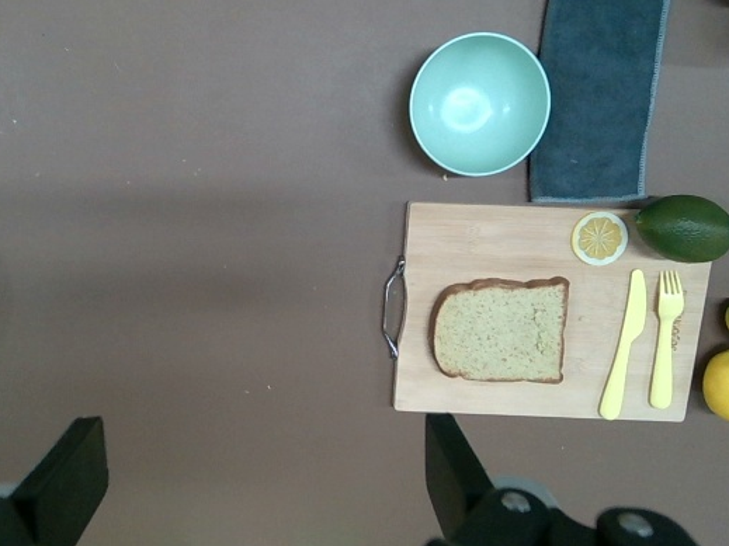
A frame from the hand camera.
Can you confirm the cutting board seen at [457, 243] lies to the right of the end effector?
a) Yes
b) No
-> a)
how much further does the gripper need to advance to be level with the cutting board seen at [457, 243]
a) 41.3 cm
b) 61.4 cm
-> a)
